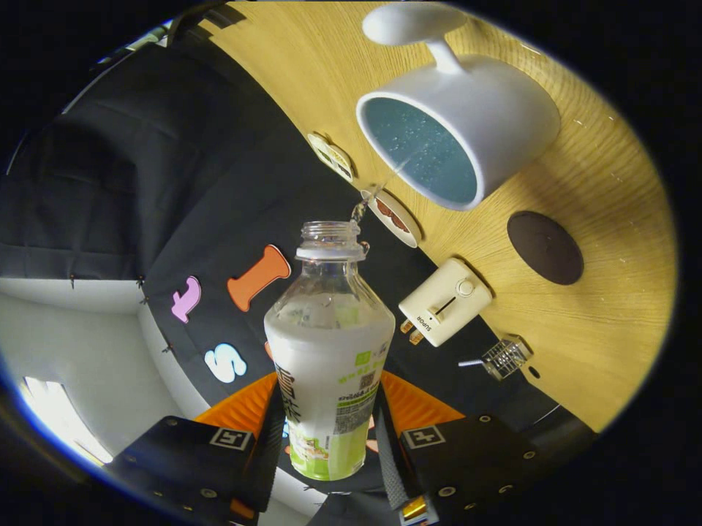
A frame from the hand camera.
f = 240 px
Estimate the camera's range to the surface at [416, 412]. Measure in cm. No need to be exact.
9cm or so.

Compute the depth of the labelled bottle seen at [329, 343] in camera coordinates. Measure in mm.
83mm from the camera.

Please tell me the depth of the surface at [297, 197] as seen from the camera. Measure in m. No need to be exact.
0.85m, roughly.

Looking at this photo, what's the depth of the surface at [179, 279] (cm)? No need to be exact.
Around 100cm.

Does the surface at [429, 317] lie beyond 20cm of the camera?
yes

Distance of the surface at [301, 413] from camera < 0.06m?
no

